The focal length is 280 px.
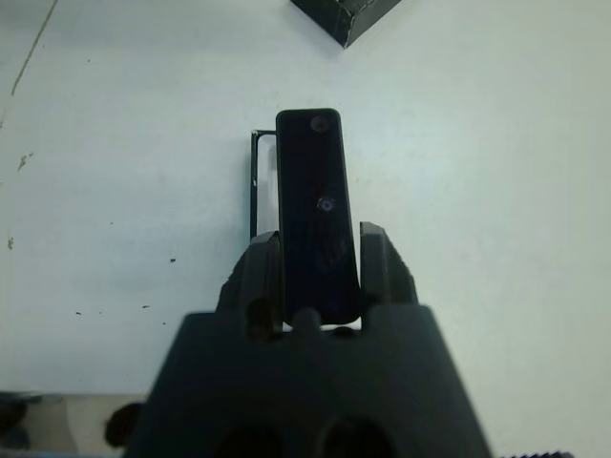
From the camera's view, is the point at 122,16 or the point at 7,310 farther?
the point at 122,16

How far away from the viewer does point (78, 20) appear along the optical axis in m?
0.178

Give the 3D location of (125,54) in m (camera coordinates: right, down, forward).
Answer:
(-0.122, -0.123, 0.180)

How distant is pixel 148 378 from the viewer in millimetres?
157

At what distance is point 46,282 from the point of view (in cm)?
15.6

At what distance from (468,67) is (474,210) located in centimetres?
11.2

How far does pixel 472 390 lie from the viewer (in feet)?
0.588

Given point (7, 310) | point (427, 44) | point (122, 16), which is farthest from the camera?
point (427, 44)

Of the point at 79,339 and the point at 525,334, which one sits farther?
the point at 525,334

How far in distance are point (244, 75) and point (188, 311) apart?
0.156 metres

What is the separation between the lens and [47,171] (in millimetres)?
164

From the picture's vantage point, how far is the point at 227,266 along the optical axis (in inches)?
6.72

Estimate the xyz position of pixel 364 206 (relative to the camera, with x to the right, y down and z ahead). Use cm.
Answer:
(3.2, -2.5, 18.7)

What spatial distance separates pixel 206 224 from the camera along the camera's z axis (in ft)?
0.566

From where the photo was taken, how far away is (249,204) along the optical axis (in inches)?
6.99

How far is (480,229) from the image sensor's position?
0.643 ft

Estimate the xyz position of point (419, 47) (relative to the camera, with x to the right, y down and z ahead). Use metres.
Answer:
(0.078, -0.147, 0.210)

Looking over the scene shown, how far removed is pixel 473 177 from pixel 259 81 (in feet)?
0.532

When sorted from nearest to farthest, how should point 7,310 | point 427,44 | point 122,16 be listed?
point 7,310, point 122,16, point 427,44

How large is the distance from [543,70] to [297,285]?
0.906ft

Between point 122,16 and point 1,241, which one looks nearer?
point 1,241

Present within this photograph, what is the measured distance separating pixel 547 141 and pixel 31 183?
0.351 meters

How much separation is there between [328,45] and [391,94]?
0.057m
